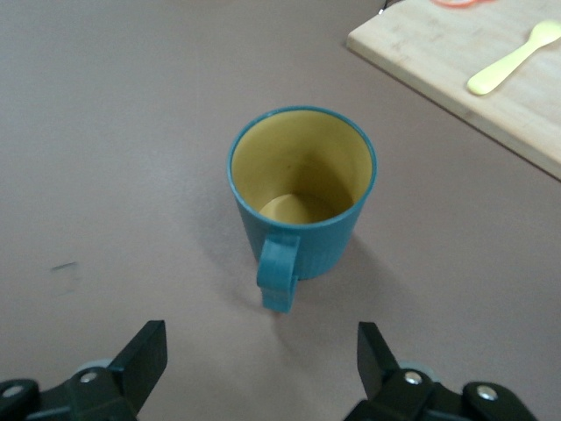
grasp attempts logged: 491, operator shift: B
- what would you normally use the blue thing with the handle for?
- It's normally used for drinking things like coffee or tea.
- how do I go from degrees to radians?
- Multiply the degrees by pi and divide by 180.
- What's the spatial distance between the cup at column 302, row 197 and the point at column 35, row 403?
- About 21.3 cm apart.
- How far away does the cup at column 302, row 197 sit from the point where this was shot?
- Its depth is about 28.0 cm.
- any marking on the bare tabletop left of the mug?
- a short dark scuff
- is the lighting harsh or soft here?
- It's fairly soft and dim, with only blurry shadows around the mug.
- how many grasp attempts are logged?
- 491 grasp attempts
